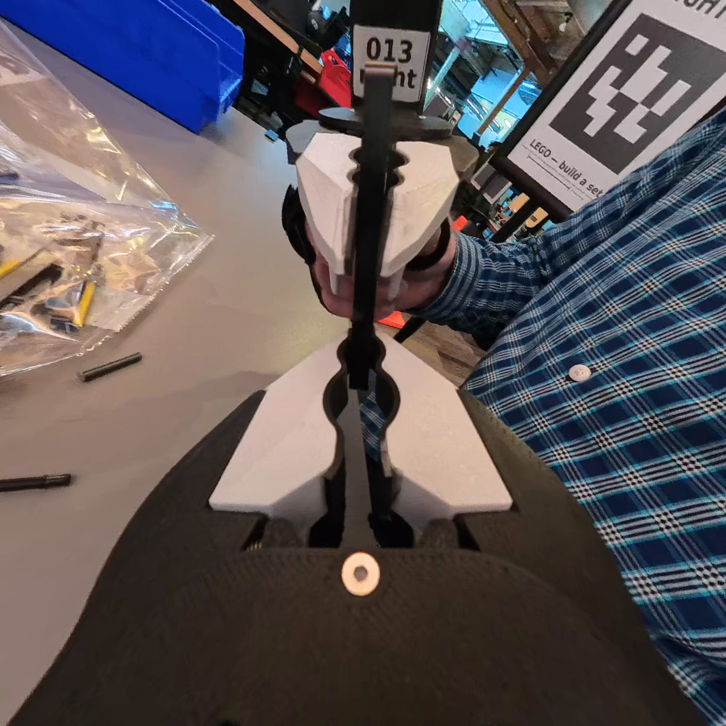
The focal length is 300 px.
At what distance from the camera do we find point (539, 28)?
446.4 cm

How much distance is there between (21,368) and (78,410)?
0.107 feet

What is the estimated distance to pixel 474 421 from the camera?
8.3 centimetres

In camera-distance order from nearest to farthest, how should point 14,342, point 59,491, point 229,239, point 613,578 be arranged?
point 613,578
point 59,491
point 14,342
point 229,239

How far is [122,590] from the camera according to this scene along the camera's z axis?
0.166 feet

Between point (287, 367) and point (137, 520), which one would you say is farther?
point (287, 367)

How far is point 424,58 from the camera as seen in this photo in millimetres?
162

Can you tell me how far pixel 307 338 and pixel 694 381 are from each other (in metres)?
0.26

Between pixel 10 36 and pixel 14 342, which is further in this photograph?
pixel 10 36

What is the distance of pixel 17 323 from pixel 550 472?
0.24m

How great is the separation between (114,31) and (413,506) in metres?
0.54

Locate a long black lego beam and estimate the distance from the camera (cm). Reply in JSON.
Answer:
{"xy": [371, 196], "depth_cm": 8.6}

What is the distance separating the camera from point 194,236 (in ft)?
0.92

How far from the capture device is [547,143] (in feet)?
1.74

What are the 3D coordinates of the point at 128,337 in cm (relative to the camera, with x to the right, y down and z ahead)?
(-14.8, -1.6, 19.2)

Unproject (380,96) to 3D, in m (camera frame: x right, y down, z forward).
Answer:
(0.004, -0.065, 0.074)

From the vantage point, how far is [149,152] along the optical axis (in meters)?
0.32

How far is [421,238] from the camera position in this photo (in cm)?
9.6
